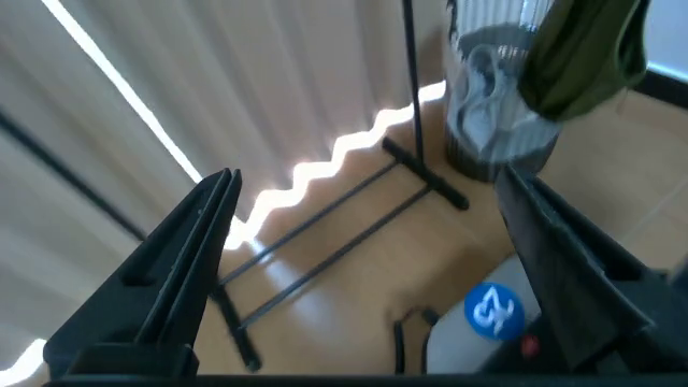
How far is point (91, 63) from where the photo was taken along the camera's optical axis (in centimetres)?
70.0

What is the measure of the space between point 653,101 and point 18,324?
206.2cm

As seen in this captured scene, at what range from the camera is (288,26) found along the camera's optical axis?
89.1 centimetres

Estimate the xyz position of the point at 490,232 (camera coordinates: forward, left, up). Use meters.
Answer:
(1.020, -0.436, -0.107)

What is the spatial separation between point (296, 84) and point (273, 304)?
64.0 cm

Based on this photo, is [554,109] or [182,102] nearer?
[554,109]

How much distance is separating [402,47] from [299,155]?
19.34 inches

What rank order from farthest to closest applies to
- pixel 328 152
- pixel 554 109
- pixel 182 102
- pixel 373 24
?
1. pixel 328 152
2. pixel 373 24
3. pixel 182 102
4. pixel 554 109

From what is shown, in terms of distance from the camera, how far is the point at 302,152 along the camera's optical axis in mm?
1179

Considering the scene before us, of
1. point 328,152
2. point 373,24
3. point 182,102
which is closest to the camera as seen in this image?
point 182,102

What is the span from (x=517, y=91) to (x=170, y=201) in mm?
931

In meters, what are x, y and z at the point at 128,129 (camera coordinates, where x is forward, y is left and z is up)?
(0.818, 0.504, 0.158)

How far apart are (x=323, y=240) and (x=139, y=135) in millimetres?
584

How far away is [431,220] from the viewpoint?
1.08m

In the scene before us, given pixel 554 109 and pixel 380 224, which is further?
pixel 380 224

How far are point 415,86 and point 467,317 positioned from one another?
60.6 centimetres

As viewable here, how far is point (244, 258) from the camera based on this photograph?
1.12 metres

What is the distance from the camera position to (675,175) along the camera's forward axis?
1023 mm

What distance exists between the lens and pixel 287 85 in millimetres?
991

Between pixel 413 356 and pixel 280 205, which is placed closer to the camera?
pixel 413 356

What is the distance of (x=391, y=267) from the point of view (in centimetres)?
101.7

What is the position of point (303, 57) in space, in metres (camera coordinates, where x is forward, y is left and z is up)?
(0.970, 0.106, 0.386)

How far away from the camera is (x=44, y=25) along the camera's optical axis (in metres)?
0.63
